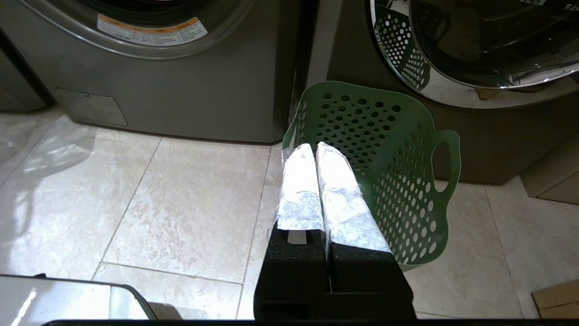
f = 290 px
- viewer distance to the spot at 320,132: 79.7cm.
